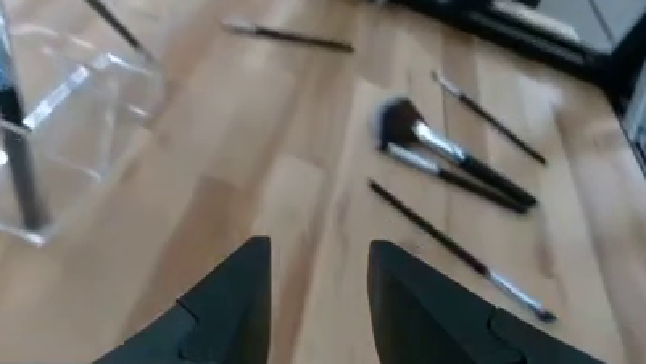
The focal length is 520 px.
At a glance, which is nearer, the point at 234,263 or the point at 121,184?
the point at 234,263

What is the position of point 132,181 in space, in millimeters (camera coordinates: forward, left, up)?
(316, 118, 1)

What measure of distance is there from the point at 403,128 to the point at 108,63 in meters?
0.241

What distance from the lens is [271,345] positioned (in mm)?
274

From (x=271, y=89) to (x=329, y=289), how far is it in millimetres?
192

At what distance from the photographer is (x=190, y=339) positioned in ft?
0.205

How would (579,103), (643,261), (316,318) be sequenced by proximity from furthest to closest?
(579,103)
(643,261)
(316,318)

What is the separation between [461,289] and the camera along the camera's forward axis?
0.085 meters

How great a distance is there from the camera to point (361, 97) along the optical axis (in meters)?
0.472

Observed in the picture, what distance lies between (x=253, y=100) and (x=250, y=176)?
0.283 ft

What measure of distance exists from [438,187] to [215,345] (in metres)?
0.373

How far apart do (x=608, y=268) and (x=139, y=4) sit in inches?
17.74

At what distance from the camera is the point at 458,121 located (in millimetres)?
503

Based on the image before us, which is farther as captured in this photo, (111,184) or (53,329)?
(111,184)

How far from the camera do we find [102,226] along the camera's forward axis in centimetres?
28.6

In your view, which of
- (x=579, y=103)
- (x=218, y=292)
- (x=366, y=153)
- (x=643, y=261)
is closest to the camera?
(x=218, y=292)

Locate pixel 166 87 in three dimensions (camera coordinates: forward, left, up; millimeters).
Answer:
(389, 120, 72)

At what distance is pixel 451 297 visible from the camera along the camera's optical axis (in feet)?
0.266

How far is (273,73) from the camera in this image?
0.451 metres

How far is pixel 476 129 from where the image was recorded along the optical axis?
50.2 centimetres

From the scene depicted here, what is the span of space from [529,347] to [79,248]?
25.7 centimetres

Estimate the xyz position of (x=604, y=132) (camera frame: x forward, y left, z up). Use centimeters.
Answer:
(59.4, -30.8, 5.4)

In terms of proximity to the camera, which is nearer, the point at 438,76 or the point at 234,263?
the point at 234,263
